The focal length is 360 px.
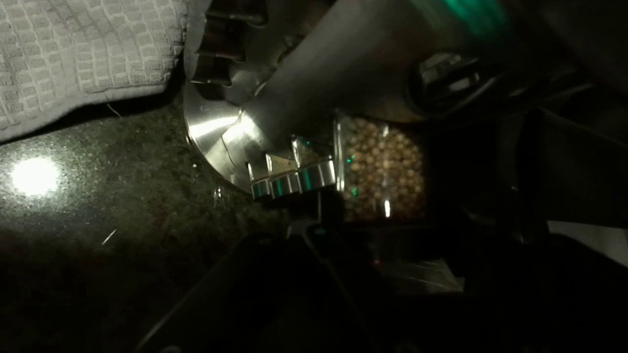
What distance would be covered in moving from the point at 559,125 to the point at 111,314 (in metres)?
0.45

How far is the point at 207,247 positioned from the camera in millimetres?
354

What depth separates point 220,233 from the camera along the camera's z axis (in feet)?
1.18

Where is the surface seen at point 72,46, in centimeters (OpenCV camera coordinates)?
(-21.5, -11.6, 31.8)

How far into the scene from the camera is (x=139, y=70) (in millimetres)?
310

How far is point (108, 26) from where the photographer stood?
12.39 inches

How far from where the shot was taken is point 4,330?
0.955 feet

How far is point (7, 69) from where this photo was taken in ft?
0.98

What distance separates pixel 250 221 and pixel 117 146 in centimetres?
14.3

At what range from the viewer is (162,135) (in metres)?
0.35

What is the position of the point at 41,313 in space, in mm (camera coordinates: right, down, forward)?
(-229, 113, 301)

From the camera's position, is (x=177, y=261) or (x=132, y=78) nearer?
(x=132, y=78)

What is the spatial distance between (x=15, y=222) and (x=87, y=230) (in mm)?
52

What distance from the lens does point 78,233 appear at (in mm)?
315

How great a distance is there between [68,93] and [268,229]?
21.5 cm

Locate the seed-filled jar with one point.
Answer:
[384,168]
